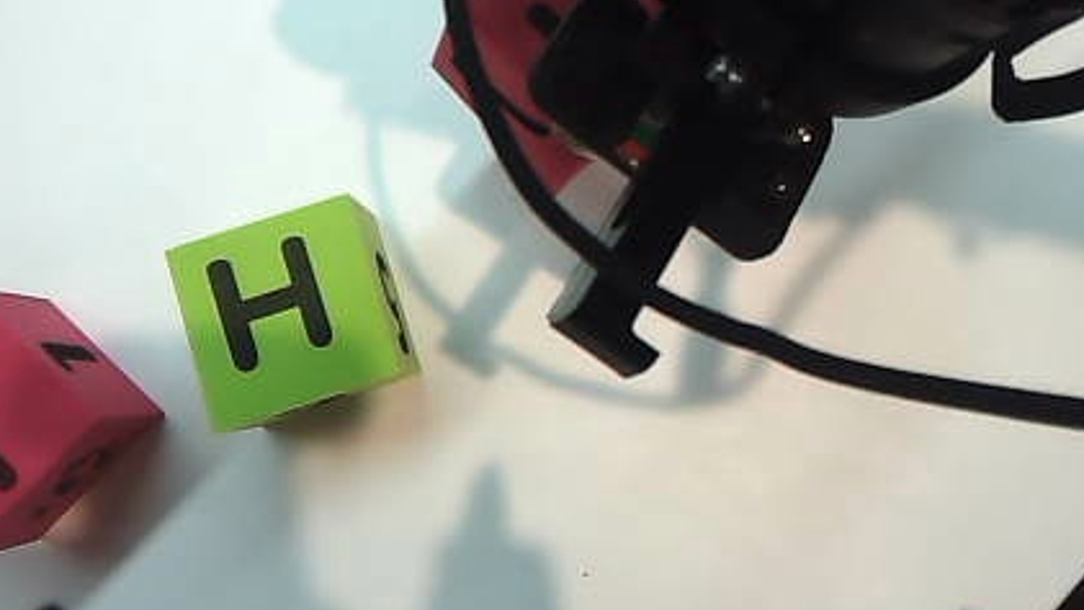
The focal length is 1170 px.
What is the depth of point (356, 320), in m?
0.31
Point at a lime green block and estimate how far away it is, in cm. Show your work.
Location: (292, 312)
Edges: (192, 343), (391, 281)
Span in the image = sqrt((391 - 192)^2 + (343 - 281)^2) = 208 px
Physical span ≈ 5.4 cm
Distance from the camera = focal length * physical span / span in the image = 1170 * 5.4 / 208 = 30.4 cm
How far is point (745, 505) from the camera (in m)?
0.36
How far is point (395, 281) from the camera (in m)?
0.36
